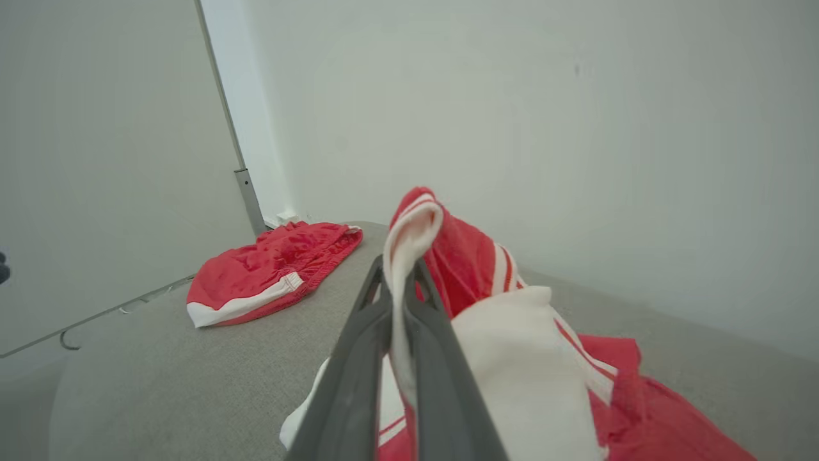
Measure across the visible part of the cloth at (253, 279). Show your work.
Real size ~ 25.5 cm
Opposite edges: (188, 312), (359, 228)
Apparent size = sqrt((359 - 188)**2 + (312 - 228)**2) = 191 px
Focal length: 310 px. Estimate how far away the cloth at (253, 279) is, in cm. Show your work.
Distance = focal length * real size / apparent size = 310 * 25.5 / 191 = 41.4 cm
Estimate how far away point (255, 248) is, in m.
0.498
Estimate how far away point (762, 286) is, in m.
0.380
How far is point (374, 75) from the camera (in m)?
0.677
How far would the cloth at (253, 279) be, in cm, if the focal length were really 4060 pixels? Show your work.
Distance = focal length * real size / apparent size = 4060 * 25.5 / 191 = 542.0 cm
